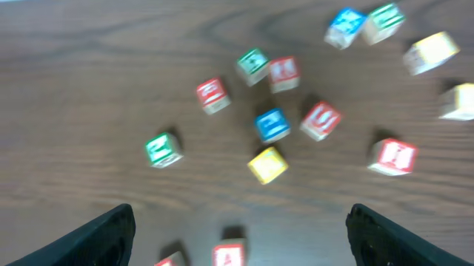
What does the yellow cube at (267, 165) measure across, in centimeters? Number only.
3.5
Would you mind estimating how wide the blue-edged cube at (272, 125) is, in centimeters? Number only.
3.4
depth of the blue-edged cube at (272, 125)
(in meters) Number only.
0.278
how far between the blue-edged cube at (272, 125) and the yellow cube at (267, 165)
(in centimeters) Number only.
4.7
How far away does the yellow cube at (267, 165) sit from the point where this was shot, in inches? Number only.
10.6
